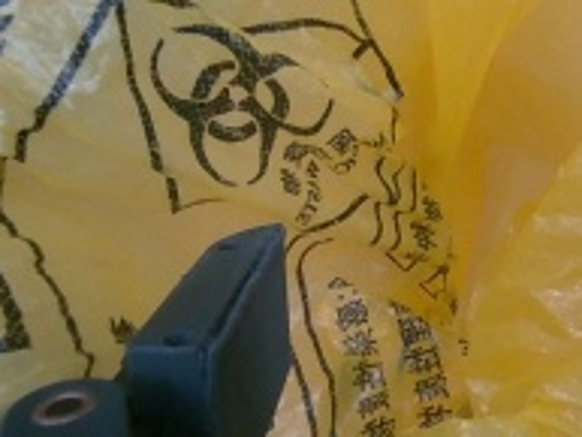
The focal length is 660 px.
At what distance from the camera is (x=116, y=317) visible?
97mm

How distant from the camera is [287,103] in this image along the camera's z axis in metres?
0.112

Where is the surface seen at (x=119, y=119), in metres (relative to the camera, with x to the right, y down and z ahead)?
(-0.023, -0.014, 0.098)

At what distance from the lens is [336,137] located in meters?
0.122

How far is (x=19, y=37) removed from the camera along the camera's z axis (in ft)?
0.290

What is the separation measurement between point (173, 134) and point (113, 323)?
2.9 cm

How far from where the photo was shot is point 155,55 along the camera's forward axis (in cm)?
9.7

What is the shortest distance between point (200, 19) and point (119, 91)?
0.050 feet

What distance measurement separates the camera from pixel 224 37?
3.95 inches

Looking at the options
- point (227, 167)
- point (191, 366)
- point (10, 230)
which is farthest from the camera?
point (227, 167)

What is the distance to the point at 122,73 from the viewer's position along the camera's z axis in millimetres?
95

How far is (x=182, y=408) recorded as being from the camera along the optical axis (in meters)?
0.067

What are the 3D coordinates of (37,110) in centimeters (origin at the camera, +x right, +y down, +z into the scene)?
(-3.2, -1.4, 9.1)

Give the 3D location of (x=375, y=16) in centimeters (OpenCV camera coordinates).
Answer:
(1.5, -3.6, 11.5)

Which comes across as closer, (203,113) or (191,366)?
(191,366)

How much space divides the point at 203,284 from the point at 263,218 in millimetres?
46

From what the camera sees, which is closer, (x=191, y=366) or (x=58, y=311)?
(x=191, y=366)

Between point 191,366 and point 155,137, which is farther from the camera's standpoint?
point 155,137

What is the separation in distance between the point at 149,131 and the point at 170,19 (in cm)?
1.6

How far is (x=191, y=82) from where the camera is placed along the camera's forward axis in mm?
102

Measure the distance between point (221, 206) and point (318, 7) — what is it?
38 millimetres

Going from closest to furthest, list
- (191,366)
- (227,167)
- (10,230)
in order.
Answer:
(191,366) → (10,230) → (227,167)
